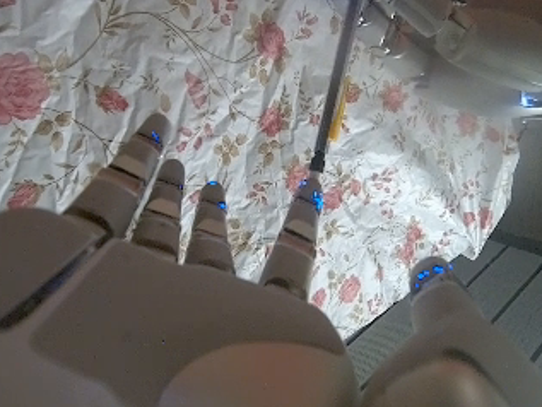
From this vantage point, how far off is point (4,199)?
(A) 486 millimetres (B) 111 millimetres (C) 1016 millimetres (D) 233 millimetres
A
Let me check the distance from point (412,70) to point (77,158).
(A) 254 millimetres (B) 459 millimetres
B
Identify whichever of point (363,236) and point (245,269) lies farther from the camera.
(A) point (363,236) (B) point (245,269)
A
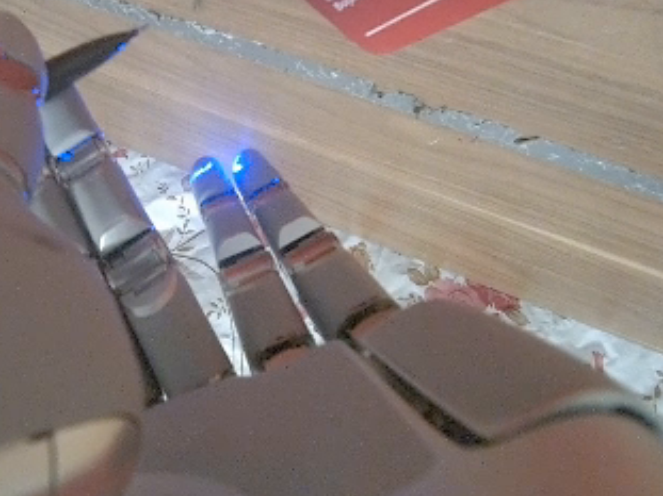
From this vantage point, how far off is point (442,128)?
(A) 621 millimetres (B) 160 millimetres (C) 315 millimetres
C
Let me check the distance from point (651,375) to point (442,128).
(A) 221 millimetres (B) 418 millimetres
B
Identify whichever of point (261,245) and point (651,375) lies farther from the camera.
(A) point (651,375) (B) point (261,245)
A
